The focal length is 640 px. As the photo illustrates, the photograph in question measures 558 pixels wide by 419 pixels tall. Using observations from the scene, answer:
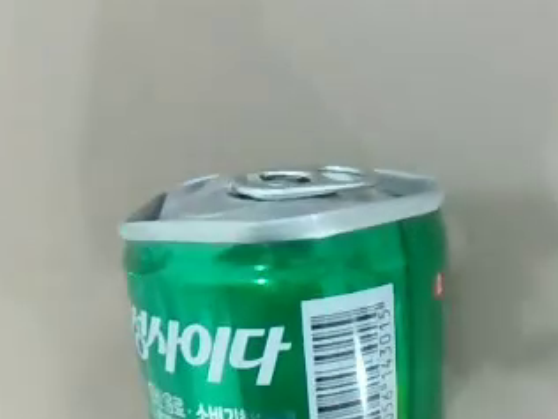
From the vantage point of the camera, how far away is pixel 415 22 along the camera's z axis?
0.14 metres

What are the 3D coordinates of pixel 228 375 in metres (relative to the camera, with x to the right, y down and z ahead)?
(-0.007, 0.023, 0.086)

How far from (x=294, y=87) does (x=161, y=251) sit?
0.244 ft

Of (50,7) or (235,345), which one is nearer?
(235,345)

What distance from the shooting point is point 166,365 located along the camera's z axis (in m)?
0.09

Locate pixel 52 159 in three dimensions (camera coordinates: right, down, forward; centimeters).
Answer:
(-6.3, -1.5, 17.0)

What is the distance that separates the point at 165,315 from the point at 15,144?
0.11 meters

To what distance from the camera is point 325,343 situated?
0.278 ft

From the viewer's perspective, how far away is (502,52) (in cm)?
13.7

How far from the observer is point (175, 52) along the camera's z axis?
0.512 ft

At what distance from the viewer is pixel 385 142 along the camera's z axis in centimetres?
14.7

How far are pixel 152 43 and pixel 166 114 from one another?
0.02 m

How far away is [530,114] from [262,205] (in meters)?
0.08

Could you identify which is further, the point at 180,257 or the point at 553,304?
the point at 553,304

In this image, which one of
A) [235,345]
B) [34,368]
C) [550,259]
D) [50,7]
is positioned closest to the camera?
[235,345]

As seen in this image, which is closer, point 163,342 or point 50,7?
point 163,342

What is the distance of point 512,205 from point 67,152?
11.7 cm

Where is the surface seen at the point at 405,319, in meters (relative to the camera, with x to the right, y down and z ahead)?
(0.018, 0.016, 0.090)

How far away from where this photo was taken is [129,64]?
159mm

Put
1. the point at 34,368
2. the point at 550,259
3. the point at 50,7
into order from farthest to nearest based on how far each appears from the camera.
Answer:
the point at 34,368
the point at 50,7
the point at 550,259

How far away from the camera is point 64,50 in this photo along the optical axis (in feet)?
0.54

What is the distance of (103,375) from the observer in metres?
0.18

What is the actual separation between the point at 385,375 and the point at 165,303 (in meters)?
0.03
